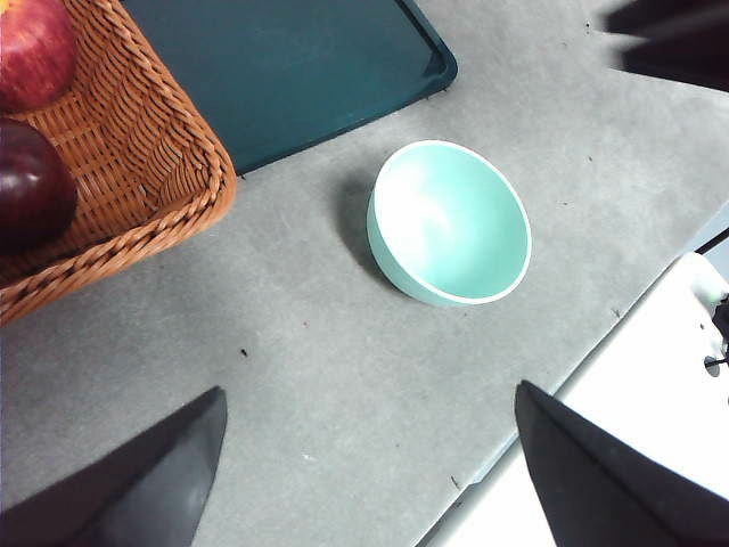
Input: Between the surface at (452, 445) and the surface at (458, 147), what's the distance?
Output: around 0.206 meters
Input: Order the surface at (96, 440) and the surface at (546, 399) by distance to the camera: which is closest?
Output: the surface at (546, 399)
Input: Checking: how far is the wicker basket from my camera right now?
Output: around 0.311 meters
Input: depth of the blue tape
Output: not in frame
